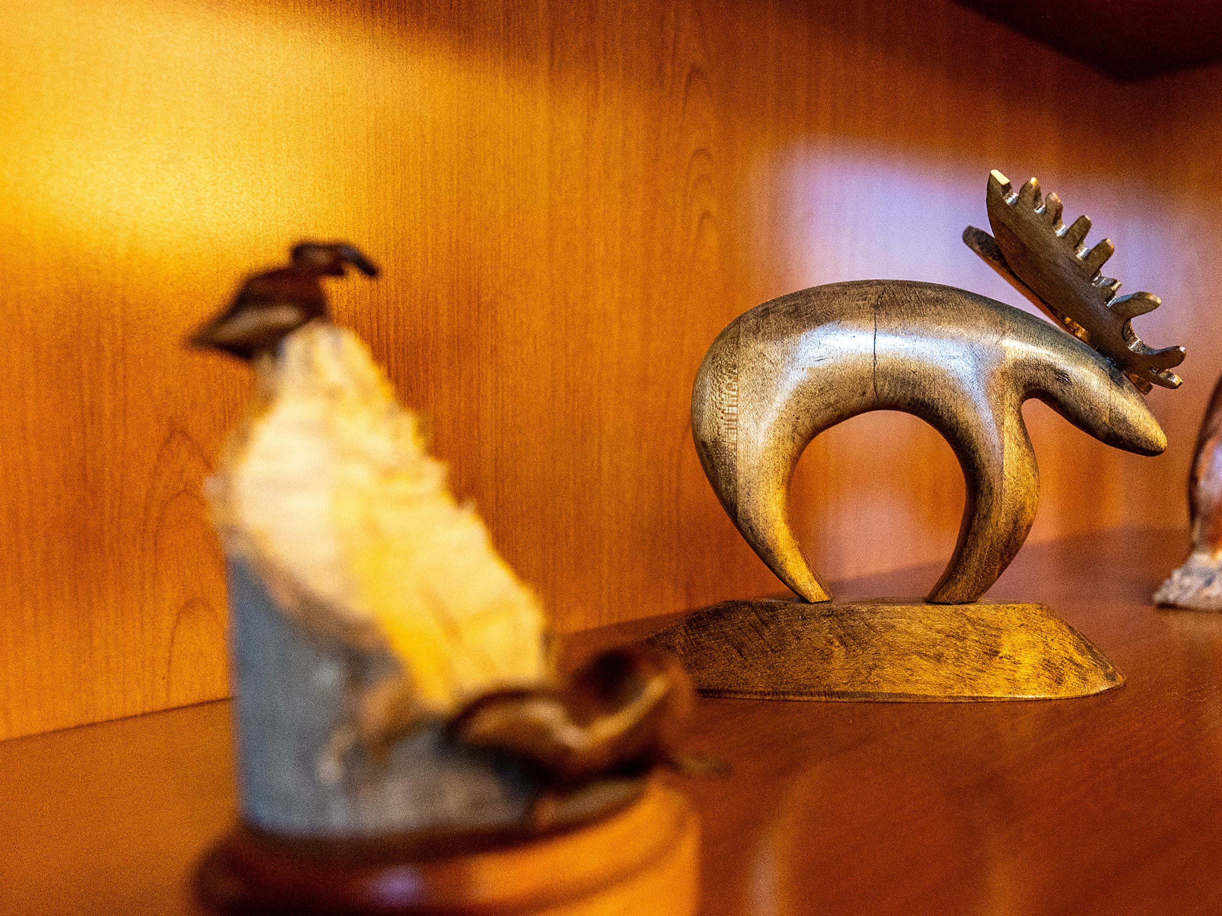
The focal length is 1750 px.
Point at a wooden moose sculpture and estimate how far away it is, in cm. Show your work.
Pixel: (979, 425)
Endpoints: (764, 694), (1077, 220)
Apparent size = √((1077 - 764)² + (694 - 220)²) = 568 px
True size ≈ 17.5 cm
Depth = focal length · true size / apparent size = 1750 · 17.5 / 568 = 53.9 cm
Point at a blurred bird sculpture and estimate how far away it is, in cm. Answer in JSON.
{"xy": [409, 738], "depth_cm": 30.0}
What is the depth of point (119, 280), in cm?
49.6
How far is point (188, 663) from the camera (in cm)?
52.8
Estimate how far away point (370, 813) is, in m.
0.301
